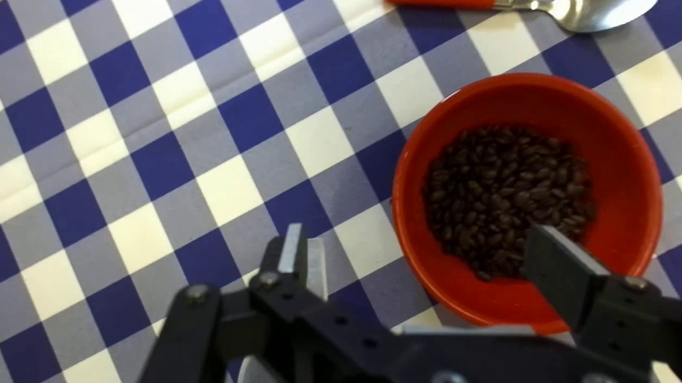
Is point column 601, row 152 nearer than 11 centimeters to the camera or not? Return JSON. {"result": false}
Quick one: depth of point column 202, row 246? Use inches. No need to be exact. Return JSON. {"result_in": 12}
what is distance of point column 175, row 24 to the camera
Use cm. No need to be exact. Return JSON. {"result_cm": 33}
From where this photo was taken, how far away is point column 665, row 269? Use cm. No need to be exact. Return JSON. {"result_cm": 29}
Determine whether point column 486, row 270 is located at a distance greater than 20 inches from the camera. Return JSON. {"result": false}
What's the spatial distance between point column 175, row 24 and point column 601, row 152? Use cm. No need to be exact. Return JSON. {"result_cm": 33}
